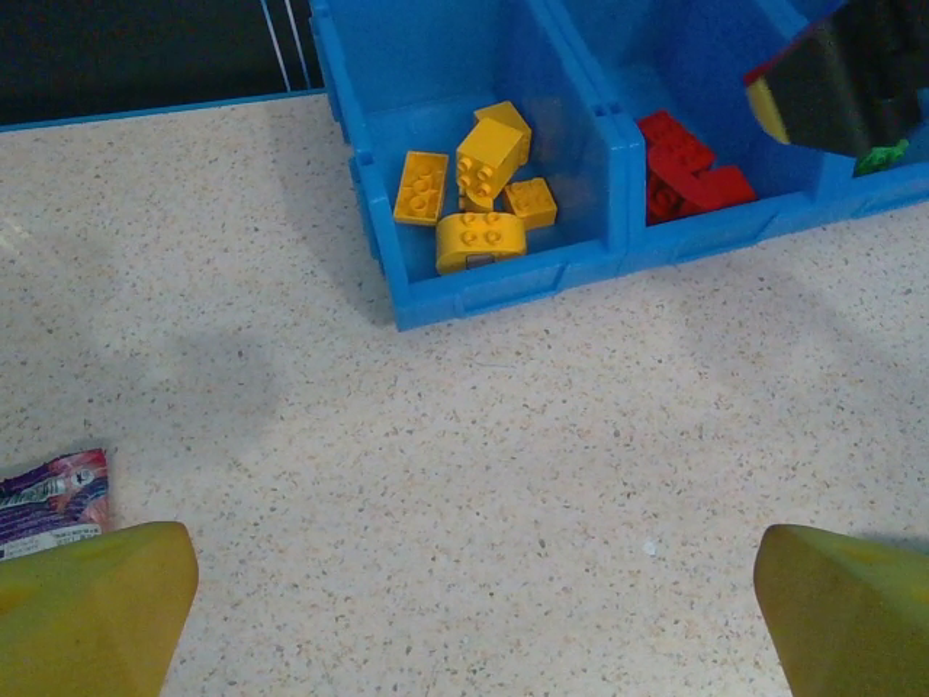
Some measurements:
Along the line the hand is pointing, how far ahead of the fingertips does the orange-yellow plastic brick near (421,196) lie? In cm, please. 35.7 centimetres
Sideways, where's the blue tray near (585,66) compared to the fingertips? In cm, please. 6.9 centimetres right
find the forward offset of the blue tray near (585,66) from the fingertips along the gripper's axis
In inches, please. 12.9 inches
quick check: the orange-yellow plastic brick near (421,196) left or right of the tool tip left
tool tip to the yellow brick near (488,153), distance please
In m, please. 0.334 metres
